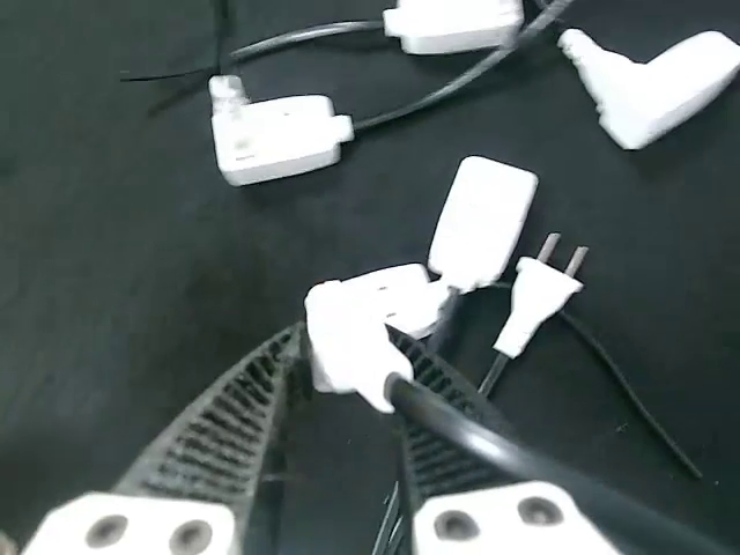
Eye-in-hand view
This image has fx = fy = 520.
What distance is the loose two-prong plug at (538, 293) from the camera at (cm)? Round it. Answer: 21 centimeters
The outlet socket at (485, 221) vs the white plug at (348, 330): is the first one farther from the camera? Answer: Yes
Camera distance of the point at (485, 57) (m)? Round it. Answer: 0.24 meters
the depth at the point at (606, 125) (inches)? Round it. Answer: 9 inches
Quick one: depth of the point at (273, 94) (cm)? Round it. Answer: 24 centimeters
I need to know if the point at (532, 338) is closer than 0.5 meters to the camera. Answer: Yes
